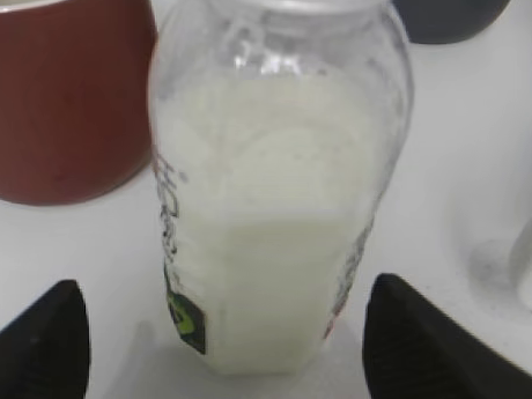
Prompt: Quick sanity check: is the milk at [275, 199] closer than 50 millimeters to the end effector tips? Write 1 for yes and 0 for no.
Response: 1

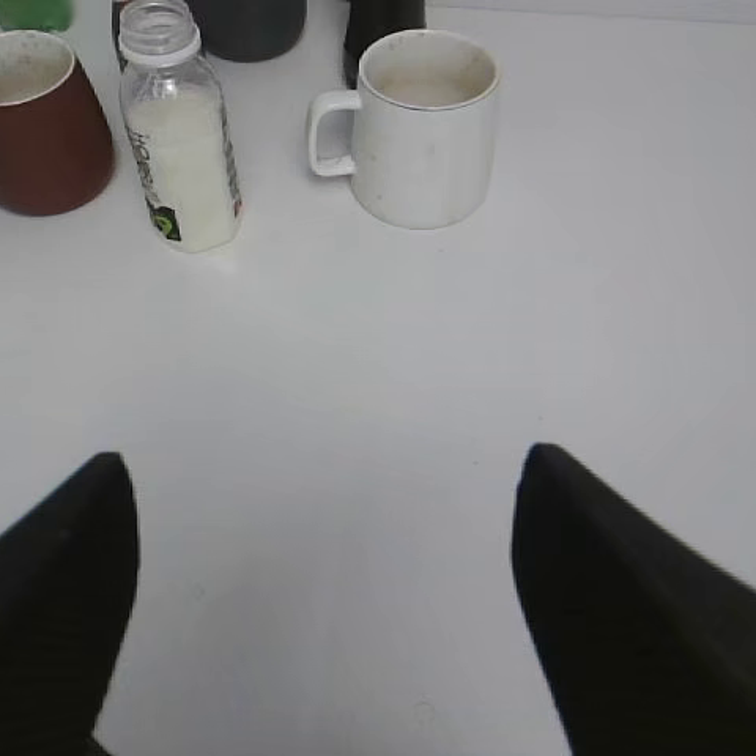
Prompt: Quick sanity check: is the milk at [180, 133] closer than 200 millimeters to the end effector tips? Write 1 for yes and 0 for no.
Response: 0

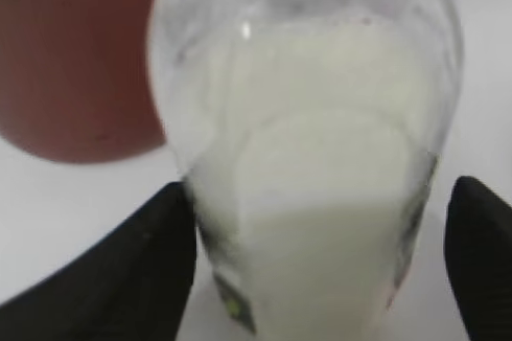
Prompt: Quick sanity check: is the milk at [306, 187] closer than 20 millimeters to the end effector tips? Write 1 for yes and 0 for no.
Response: 0

